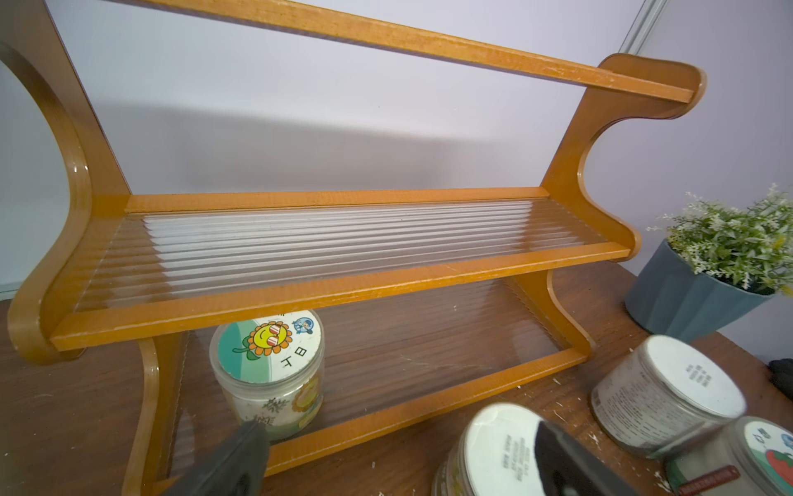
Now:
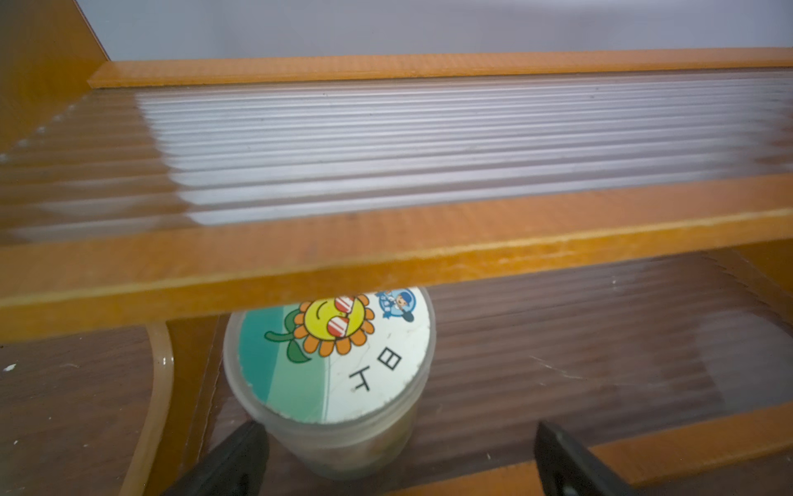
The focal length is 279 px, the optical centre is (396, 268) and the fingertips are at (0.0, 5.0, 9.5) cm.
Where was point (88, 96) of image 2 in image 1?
[125, 218]
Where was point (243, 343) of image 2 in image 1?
[221, 354]
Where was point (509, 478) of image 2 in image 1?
[375, 417]
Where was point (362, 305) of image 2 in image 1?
[284, 329]
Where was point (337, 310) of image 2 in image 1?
[271, 333]
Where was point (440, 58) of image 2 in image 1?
[329, 194]
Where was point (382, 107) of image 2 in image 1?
[296, 226]
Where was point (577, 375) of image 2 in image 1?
[425, 362]
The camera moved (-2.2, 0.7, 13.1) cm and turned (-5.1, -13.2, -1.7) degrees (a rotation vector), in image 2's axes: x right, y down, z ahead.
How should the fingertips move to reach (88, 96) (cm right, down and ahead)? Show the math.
Same point in image 1: (125, 218)
Lens distortion: small
Without the rotation = (125, 218) rotated by (5.1, 13.2, 1.7) degrees = (227, 196)
Parallax in x = 227 - 88 = 139 px
Pixels from centre = 227 - 396 = -169 px
Depth = (focal length * move right - pixels from centre * move ahead) / parallax = (279 * (-2.2) - (-169) * 13.1) / 139 = (-613.8 - (-2213.9)) / 139 = 1600.1 / 139 = 11.5 cm
Right of the camera ~ -12.7 cm
Down from the camera ~ -6.7 cm
From the fingertips = (right, down, depth) - fingertips = (-12.7, -6.7, 11.5) - (0.0, 5.0, 9.5) = (-12.7, -11.7, 2.0) cm
Is that point where the fingertips would close? no
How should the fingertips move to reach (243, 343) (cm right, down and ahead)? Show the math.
Same point in image 1: (221, 354)
Lens distortion: small
Without the rotation = (221, 354) rotated by (5.1, 13.2, 1.7) degrees = (301, 316)
Parallax in x = 301 - 243 = 58 px
Pixels from centre = 301 - 396 = -95 px
Depth = (focal length * move right - pixels from centre * move ahead) / parallax = (279 * (-2.2) - (-95) * 13.1) / 58 = (-613.8 - (-1244.5)) / 58 = 630.7 / 58 = 10.9 cm
Right of the camera ~ -6.0 cm
Down from the camera ~ 2.7 cm
From the fingertips = (right, down, depth) - fingertips = (-6.0, 2.7, 10.9) - (0.0, 5.0, 9.5) = (-6.0, -2.3, 1.4) cm
Is that point where the fingertips would close? no
